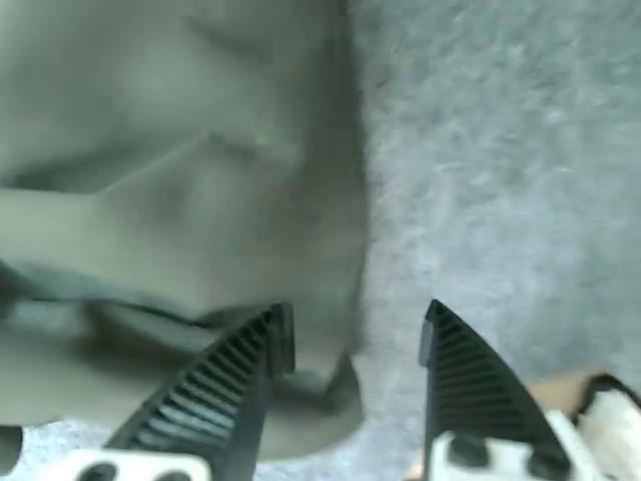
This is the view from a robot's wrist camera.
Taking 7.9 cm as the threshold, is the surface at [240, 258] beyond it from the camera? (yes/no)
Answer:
Yes.
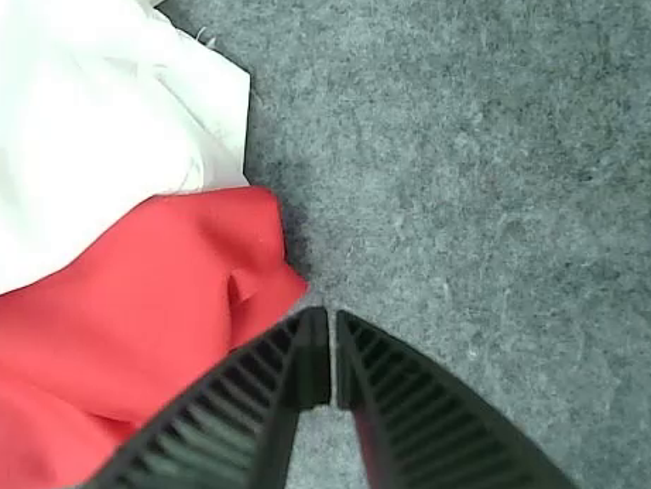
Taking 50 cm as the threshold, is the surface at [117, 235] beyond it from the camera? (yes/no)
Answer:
No.
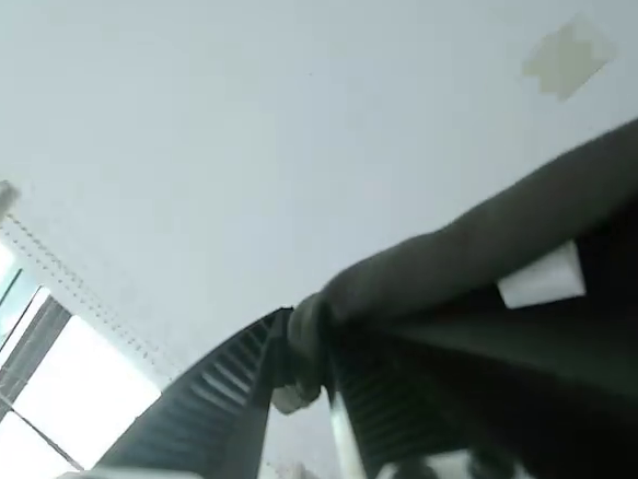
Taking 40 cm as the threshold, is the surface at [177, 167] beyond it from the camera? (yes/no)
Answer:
Yes.
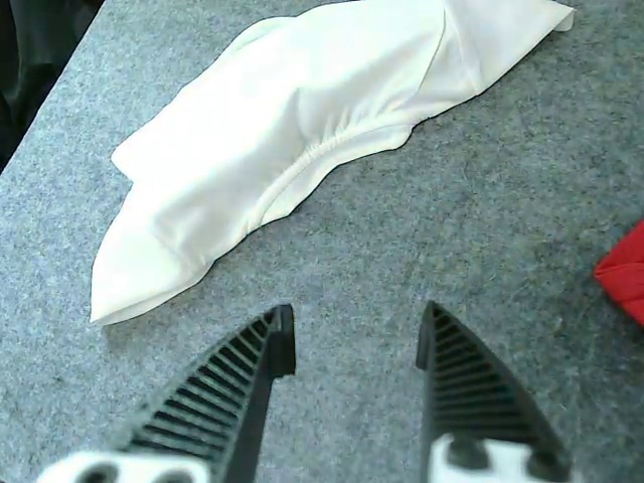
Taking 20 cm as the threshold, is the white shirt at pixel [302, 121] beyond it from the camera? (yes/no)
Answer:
Yes.
